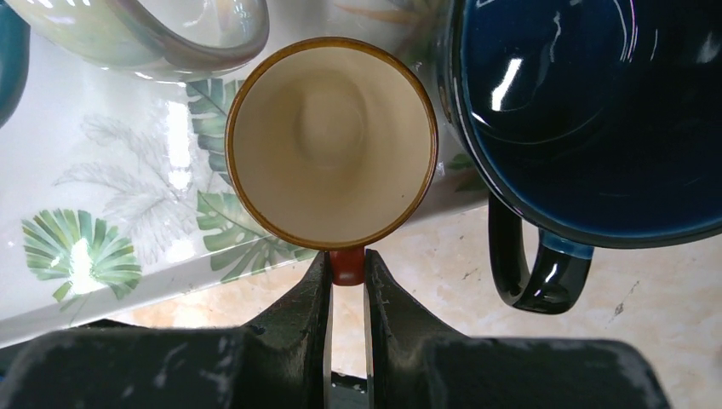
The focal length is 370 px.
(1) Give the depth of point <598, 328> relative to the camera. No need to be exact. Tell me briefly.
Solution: It's roughly 197 millimeters from the lens.
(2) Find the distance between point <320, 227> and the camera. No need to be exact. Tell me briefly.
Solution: The camera is 125 millimeters from point <320, 227>.
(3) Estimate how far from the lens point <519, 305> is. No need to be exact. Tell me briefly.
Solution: 105 millimeters, roughly.
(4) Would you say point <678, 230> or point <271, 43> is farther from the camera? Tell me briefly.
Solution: Point <271, 43> is the more distant one.
